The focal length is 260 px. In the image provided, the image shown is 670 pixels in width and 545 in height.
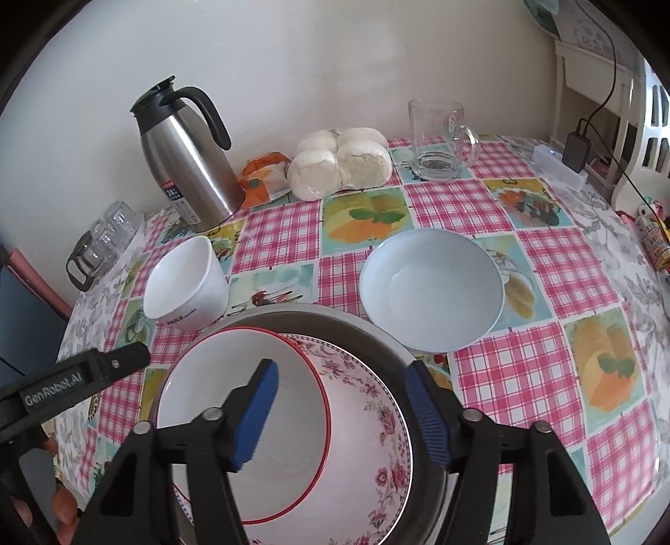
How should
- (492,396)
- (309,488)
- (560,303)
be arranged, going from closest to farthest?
1. (309,488)
2. (492,396)
3. (560,303)

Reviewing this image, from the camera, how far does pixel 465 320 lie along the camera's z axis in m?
0.186

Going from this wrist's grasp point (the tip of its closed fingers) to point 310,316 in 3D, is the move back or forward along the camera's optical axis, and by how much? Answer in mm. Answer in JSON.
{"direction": "forward", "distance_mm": 56}

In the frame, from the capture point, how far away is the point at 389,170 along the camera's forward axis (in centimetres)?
32.1

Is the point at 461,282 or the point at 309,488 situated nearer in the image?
the point at 309,488

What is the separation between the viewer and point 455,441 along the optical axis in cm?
6.1

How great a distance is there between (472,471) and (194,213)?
0.458 m

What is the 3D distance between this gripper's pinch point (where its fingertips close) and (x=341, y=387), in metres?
0.053

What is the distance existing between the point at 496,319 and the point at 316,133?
366 mm

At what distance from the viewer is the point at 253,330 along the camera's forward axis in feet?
0.469

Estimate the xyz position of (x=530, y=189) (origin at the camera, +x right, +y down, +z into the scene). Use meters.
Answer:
(0.290, -0.161, 0.288)

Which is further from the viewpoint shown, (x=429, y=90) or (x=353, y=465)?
(x=429, y=90)

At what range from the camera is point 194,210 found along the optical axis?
360 millimetres

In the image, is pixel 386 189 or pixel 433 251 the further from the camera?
pixel 386 189

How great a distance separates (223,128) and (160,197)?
383 mm

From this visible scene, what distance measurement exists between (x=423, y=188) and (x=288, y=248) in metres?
0.205

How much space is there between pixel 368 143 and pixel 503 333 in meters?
0.282

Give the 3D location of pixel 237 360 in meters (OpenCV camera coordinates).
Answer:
(-0.065, 0.041, 0.151)

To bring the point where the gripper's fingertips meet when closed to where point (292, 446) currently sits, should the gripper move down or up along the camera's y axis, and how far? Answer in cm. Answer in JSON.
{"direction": "down", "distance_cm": 6.6}

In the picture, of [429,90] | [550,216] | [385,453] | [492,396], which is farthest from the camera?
[429,90]

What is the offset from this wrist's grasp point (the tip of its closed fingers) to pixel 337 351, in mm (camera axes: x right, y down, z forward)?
(-3, 1, 42)

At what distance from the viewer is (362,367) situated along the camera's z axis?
0.526 ft

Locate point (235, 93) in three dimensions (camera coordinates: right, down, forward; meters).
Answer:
(-0.206, -0.398, 0.360)

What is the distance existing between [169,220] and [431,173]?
535 mm

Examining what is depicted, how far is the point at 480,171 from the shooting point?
332mm

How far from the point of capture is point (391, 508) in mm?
110

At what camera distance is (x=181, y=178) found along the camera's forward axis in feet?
1.018
